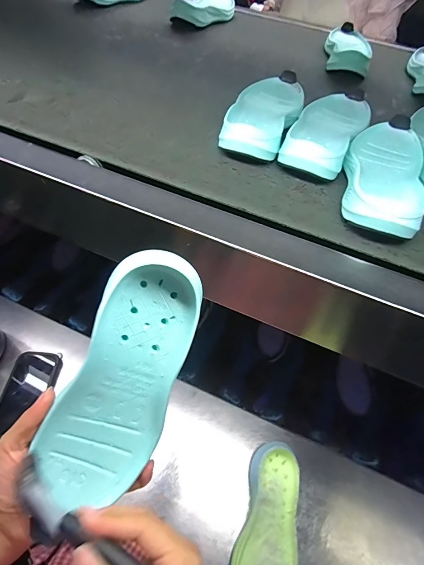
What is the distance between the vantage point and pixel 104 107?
41.9 cm

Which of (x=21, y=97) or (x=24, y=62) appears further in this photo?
(x=24, y=62)

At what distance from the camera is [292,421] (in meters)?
0.700

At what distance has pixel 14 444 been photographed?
0.240 metres

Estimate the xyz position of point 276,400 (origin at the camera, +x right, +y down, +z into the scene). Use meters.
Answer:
(0.146, 0.265, 0.720)

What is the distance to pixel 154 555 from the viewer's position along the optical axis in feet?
0.645

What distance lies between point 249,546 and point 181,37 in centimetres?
89.6

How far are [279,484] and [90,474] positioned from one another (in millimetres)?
380

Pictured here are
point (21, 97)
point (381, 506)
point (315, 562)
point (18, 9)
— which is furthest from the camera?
point (18, 9)

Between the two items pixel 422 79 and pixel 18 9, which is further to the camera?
pixel 18 9

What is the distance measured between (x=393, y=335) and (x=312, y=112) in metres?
0.488

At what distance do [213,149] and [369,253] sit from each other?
0.710 ft

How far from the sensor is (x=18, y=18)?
0.613 meters

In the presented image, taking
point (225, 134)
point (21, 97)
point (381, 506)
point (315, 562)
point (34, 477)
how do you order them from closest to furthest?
point (34, 477), point (225, 134), point (21, 97), point (315, 562), point (381, 506)

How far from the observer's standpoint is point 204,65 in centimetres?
55.1

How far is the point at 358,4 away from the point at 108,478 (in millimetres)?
1310

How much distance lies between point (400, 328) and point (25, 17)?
0.973m

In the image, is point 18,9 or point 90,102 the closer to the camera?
point 90,102

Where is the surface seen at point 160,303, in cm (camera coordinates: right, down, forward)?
(-3.9, 1.6, 24.5)

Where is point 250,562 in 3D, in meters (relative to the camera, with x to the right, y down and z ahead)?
(0.055, 0.405, 0.464)

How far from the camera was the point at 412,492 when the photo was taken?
0.570 metres

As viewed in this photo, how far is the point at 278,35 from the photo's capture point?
2.163 feet

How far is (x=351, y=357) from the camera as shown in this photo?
710 mm
